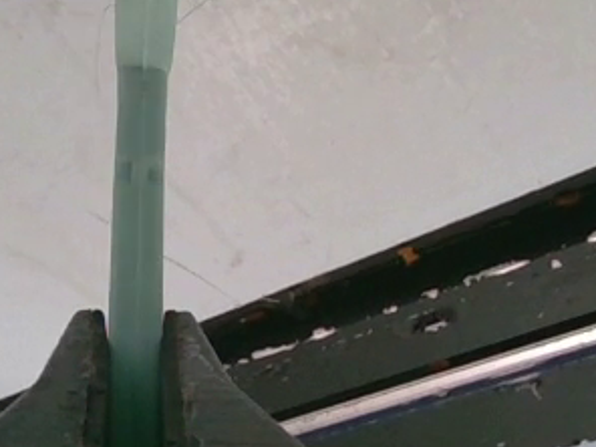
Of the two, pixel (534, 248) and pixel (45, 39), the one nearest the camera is pixel (45, 39).
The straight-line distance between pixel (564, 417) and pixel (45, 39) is 0.277m.
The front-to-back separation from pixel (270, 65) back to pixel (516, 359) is 0.093m.
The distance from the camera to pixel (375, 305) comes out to 0.364m.
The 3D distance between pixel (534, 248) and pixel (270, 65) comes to 0.130m.
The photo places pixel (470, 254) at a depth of 0.354m.
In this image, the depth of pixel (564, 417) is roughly 0.404m.
